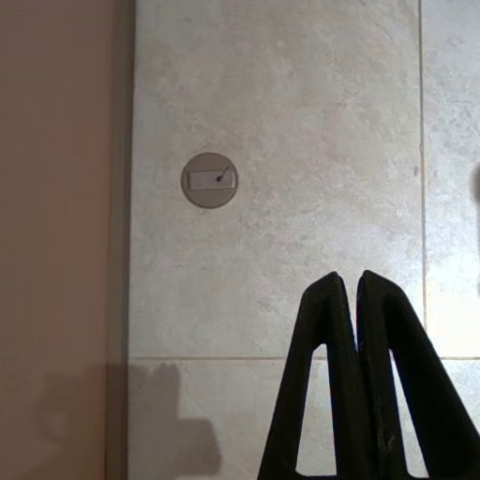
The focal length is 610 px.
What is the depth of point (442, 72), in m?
0.639
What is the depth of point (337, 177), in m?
0.631
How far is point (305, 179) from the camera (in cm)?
63.1
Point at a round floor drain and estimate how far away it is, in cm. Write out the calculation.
Location: (210, 174)
Opposite edges: (181, 180), (237, 180)
Span in the image = 237 - 181 = 56 px
Physical span ~ 5.8 cm
Distance from the camera = focal length * physical span / span in the image = 610 * 5.8 / 56 = 63.2 cm
